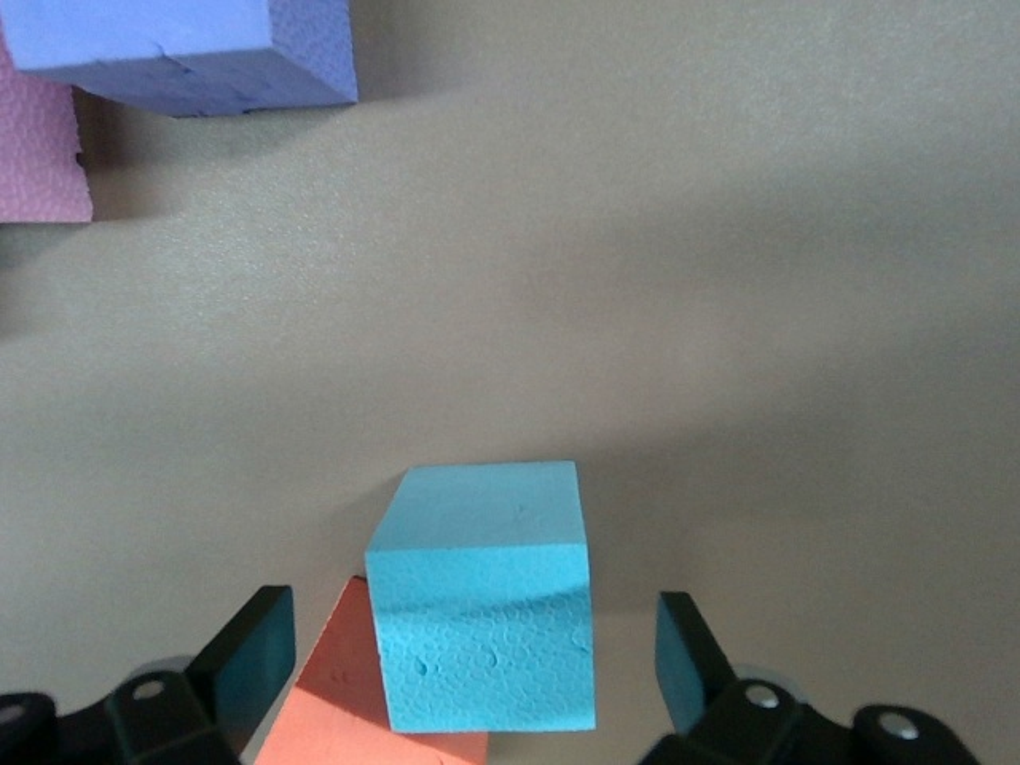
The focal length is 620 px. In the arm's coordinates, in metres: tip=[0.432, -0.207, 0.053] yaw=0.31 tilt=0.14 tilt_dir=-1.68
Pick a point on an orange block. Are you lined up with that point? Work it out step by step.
Orange block: pixel (335, 721)
Where the gripper would land: (476, 621)
Error right in the picture ≈ -0.043 m
Error up in the picture ≈ -0.035 m
Picture right, in the arm's axes = (cos(yaw), sin(yaw)) = (cos(0.31), sin(0.31)) = (0.952, 0.305)
Picture up, in the arm's axes = (-sin(yaw), cos(yaw)) = (-0.305, 0.952)
Move = error right * picture right + error up * picture up = -0.043 * (0.952, 0.305) + (-0.035) * (-0.305, 0.952) = (-0.030, -0.046) m
New position = tip + move = (0.432, -0.207) + (-0.030, -0.046) = (0.402, -0.253) m
Length of the move = sqrt((-0.030)^2 + (-0.046)^2) = 0.055 m
Lined up (within 0.02 m)? 0.055 >= 0.02, so no
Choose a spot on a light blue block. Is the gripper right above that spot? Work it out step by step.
Light blue block: pixel (475, 558)
Where the gripper would land: (476, 621)
Error right in the picture ≈ 0.000 m
Error up in the picture ≈ 0.018 m
Picture right, in the arm's axes = (cos(yaw), sin(yaw)) = (cos(0.31), sin(0.31)) = (0.952, 0.305)
Picture up, in the arm's axes = (-sin(yaw), cos(yaw)) = (-0.305, 0.952)
Move = error right * picture right + error up * picture up = 0.000 * (0.952, 0.305) + 0.018 * (-0.305, 0.952) = (-0.005, 0.017) m
New position = tip + move = (0.432, -0.207) + (-0.005, 0.017) = (0.427, -0.190) m
Length of the move = sqrt((-0.005)^2 + 0.017^2) = 0.018 m
Lined up (within 0.02 m)? 0.018 < 0.02, so yes
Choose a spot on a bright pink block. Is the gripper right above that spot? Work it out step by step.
Bright pink block: pixel (43, 190)
Where the gripper would land: (476, 621)
Error right in the picture ≈ -0.134 m
Error up in the picture ≈ 0.119 m
Picture right, in the arm's axes = (cos(yaw), sin(yaw)) = (cos(0.31), sin(0.31)) = (0.952, 0.305)
Picture up, in the arm's axes = (-sin(yaw), cos(yaw)) = (-0.305, 0.952)
Move = error right * picture right + error up * picture up = -0.134 * (0.952, 0.305) + 0.119 * (-0.305, 0.952) = (-0.164, 0.072) m
New position = tip + move = (0.432, -0.207) + (-0.164, 0.072) = (0.268, -0.135) m
Length of the move = sqrt((-0.164)^2 + 0.072^2) = 0.179 m
Lined up (within 0.02 m)? 0.179 >= 0.02, so no
